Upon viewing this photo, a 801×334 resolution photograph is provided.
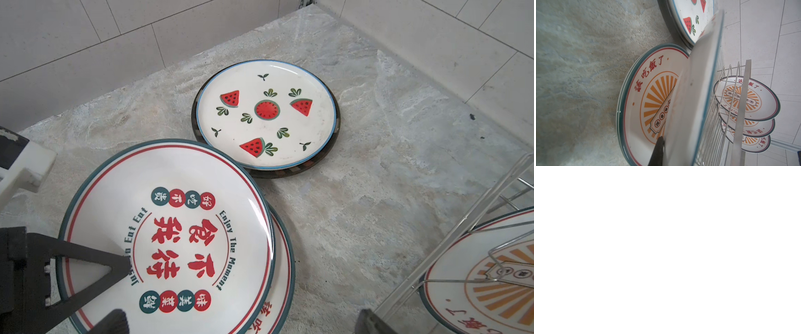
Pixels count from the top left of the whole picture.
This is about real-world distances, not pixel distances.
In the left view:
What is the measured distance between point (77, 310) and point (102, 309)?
3.0 cm

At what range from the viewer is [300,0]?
0.630 m

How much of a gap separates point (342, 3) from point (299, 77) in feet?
0.925

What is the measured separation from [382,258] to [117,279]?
29.1cm

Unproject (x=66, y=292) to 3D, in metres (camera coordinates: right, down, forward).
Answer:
(-0.159, 0.093, 0.156)

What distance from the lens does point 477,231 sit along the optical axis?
0.284 metres

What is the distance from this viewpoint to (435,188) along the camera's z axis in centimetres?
35.4

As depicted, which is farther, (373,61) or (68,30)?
(373,61)

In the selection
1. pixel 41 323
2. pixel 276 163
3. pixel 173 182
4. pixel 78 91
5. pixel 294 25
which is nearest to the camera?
pixel 41 323

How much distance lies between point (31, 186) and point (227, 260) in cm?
18.2

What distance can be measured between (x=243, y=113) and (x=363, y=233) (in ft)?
0.762

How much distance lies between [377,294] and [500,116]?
0.370 meters

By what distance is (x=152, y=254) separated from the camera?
0.215m

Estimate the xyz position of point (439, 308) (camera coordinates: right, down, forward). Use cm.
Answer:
(15.3, 12.0, 22.3)

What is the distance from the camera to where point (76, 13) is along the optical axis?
0.361 metres

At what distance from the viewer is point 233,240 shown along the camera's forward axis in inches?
9.53

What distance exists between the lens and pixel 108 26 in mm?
400

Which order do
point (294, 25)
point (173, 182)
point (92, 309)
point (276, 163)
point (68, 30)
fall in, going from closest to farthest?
point (92, 309) → point (173, 182) → point (276, 163) → point (68, 30) → point (294, 25)

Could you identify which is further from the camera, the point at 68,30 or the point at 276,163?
the point at 68,30

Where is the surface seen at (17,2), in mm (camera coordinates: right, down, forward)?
(-357, -221, 309)

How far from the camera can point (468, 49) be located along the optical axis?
0.448m

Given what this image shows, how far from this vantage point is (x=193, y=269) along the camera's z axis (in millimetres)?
224

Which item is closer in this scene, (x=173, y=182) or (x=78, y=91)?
(x=173, y=182)
